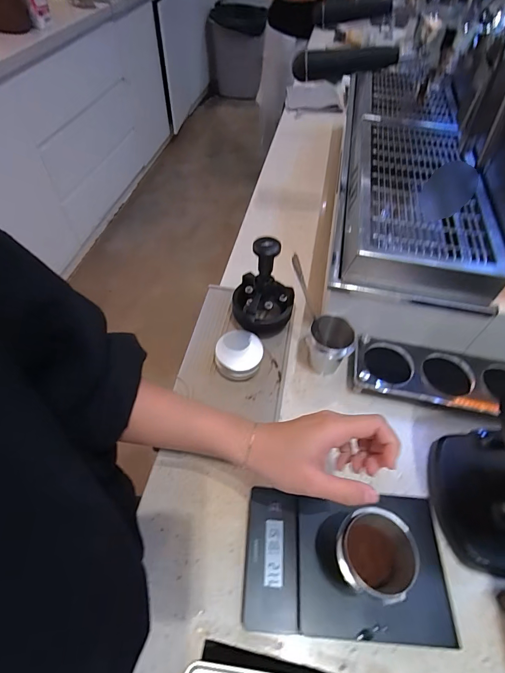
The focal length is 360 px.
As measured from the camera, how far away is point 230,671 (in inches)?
13.06

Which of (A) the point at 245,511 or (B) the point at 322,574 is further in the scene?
(A) the point at 245,511

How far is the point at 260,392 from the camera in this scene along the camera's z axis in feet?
1.58

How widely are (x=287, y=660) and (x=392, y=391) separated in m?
0.29

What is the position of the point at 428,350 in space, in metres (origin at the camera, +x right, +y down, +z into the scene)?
(0.234, 0.018, 0.490)

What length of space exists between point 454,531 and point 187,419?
12.18 inches

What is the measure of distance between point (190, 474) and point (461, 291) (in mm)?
382

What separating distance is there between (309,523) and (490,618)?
0.18m

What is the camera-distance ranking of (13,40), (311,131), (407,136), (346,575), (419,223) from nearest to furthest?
(346,575)
(419,223)
(407,136)
(311,131)
(13,40)

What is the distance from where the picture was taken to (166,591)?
1.187 feet

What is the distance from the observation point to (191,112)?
239.5cm

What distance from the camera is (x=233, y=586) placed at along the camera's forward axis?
36.7 centimetres

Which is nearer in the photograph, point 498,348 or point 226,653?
point 226,653

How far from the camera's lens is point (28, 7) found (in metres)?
1.15

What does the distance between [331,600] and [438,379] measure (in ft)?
1.00

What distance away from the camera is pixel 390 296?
442 millimetres

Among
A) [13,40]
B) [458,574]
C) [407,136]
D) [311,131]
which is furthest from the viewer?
[13,40]

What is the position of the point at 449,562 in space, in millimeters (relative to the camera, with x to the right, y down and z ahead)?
(200, 229, 384)

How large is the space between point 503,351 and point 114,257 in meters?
1.73

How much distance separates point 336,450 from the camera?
1.117 feet

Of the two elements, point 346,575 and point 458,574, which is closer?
point 346,575

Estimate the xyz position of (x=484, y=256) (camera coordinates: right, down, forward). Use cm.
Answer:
(26.3, -9.2, 41.2)

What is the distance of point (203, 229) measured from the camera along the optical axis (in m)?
1.82
